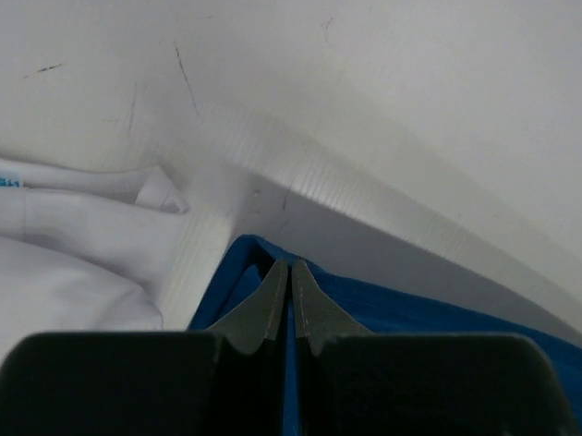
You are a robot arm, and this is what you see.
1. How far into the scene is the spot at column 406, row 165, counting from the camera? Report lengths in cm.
25.4 centimetres.
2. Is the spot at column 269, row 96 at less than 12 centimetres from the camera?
Nope.
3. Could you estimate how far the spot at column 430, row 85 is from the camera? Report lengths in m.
0.242 metres.
